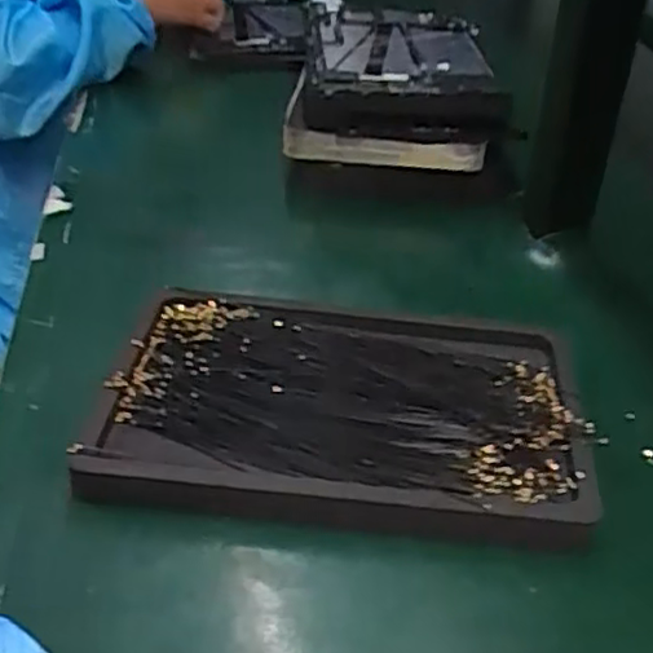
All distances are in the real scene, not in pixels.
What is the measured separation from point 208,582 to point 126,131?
566 millimetres

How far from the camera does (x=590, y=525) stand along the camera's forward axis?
367 millimetres

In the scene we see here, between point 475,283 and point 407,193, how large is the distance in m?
0.106

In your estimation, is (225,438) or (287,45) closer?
(225,438)

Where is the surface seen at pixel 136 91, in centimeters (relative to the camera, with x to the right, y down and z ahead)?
(-19.0, -23.5, 86.1)

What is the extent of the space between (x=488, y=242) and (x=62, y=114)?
0.422 meters

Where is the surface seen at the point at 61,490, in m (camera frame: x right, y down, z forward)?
(-0.126, 0.078, 0.399)

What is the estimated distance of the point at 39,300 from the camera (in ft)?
1.741

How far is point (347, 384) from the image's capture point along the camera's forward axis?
17.56 inches

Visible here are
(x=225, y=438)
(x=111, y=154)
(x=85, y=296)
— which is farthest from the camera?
(x=111, y=154)

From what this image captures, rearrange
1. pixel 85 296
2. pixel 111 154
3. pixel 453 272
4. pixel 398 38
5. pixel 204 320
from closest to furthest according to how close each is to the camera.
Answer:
pixel 204 320
pixel 85 296
pixel 453 272
pixel 398 38
pixel 111 154

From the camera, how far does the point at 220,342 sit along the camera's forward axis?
1.554 feet

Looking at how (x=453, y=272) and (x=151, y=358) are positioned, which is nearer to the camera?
(x=151, y=358)

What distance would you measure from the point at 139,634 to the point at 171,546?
4.8 cm

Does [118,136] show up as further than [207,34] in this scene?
No

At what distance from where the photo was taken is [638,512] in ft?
1.307

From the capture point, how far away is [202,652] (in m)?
0.331

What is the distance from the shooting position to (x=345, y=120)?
2.032ft

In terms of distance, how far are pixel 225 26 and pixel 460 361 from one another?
1.990ft

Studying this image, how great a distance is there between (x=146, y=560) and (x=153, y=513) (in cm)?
2.7

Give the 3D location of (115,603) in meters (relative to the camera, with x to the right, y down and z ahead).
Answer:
(-0.089, 0.116, 0.349)

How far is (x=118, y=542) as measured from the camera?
1.248 feet

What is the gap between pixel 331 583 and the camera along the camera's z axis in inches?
14.25
